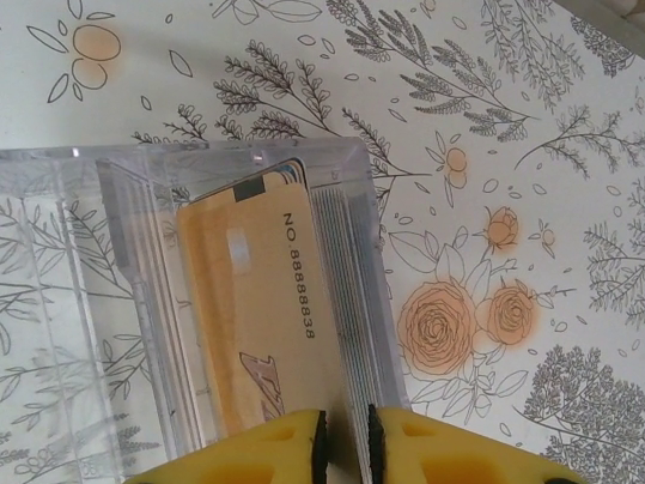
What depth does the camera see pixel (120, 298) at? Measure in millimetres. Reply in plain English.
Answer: The camera is 143 millimeters from pixel (120, 298).
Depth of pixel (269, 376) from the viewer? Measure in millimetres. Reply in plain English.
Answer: Roughly 103 millimeters from the viewpoint.
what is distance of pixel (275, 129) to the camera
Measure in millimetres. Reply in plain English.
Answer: Looks like 167 millimeters.
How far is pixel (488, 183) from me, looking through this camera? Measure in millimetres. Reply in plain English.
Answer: Close to 206 millimeters.
